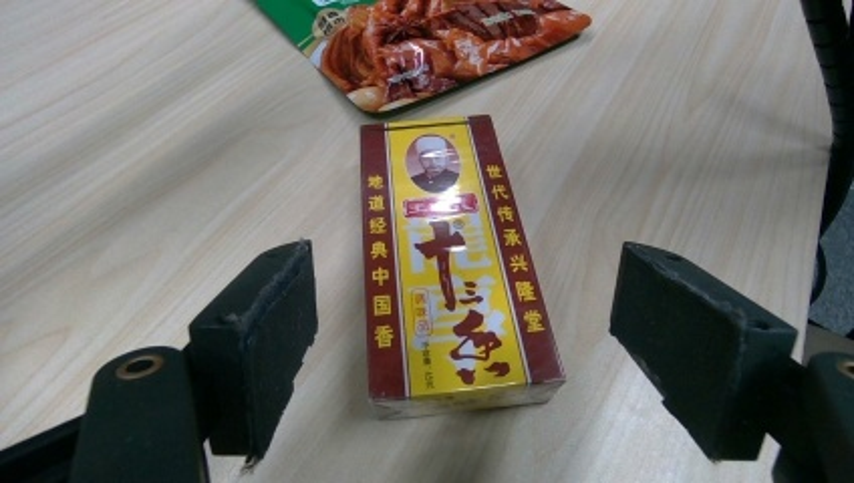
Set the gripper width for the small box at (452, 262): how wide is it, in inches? Best guess: 2.2 in.
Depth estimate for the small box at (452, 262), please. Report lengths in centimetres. Looks like 15.1 cm.
